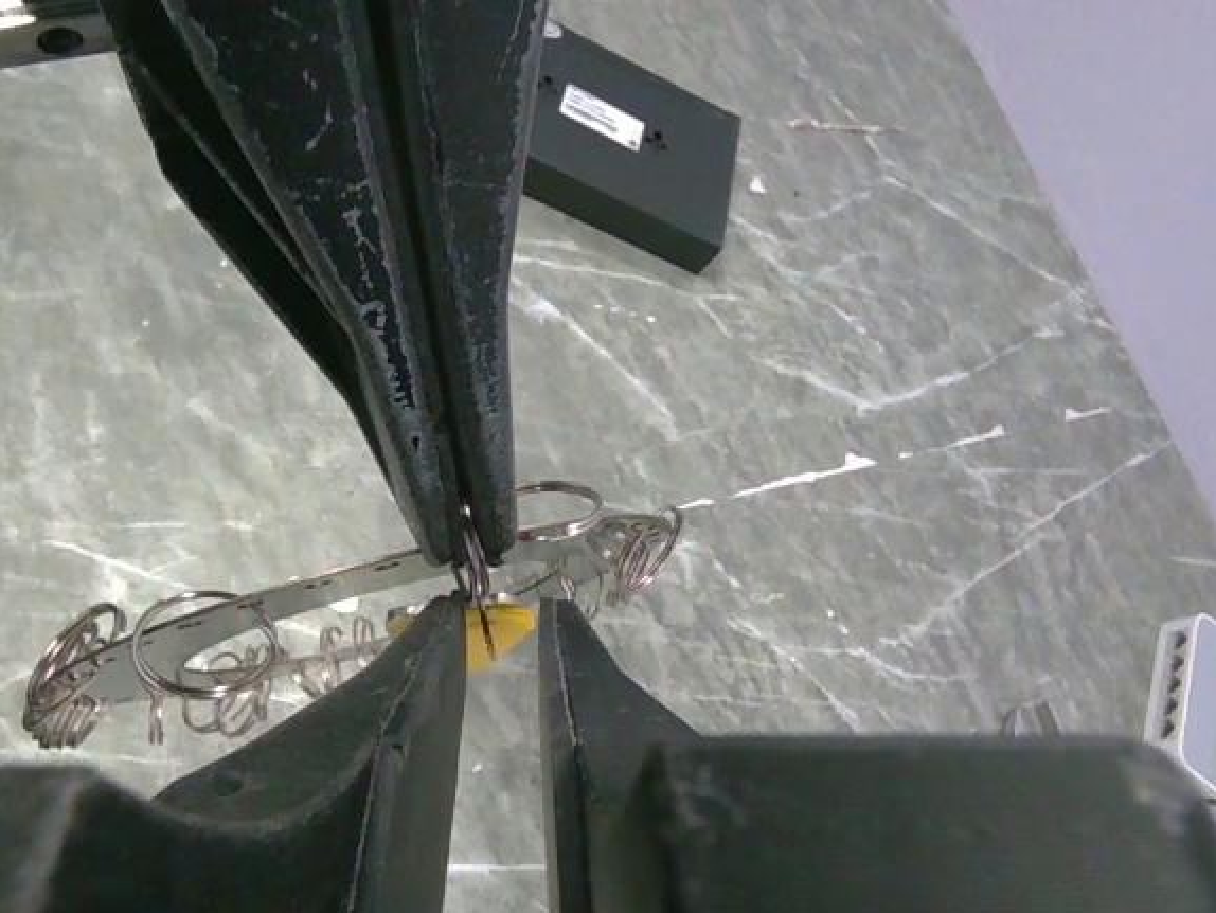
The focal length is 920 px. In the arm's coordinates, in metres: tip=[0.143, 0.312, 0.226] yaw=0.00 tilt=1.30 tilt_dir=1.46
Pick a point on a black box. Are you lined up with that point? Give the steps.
Black box: pixel (632, 142)
Where the gripper would land if lowered straight down: (310, 774)
Offset right in the picture ≈ 0.131 m
Offset up in the picture ≈ 0.322 m
Picture right, in the arm's axes = (cos(yaw), sin(yaw)) = (cos(0.00), sin(0.00)) = (1.000, 0.000)
Picture up, in the arm's axes = (-sin(yaw), cos(yaw)) = (0.000, 1.000)
Move = offset right × picture right + offset up × picture up = 0.131 × (1.000, 0.000) + 0.322 × (0.000, 1.000) = (0.131, 0.322) m
Goal = tip + move = (0.143, 0.312) + (0.131, 0.322) = (0.274, 0.634) m
Distance to move = √(0.131² + 0.322²) = 0.348 m
Lined up (within 0.02 m)? 0.348 ≥ 0.02, so no
